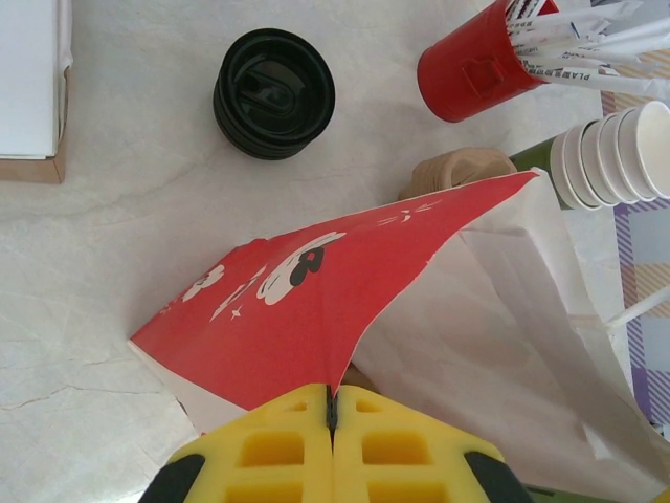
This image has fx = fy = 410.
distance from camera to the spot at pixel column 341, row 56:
0.410 m
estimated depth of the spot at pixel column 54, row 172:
0.257 m
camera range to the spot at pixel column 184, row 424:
0.312 m
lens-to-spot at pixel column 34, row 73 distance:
0.235 m
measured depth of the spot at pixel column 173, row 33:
0.330 m
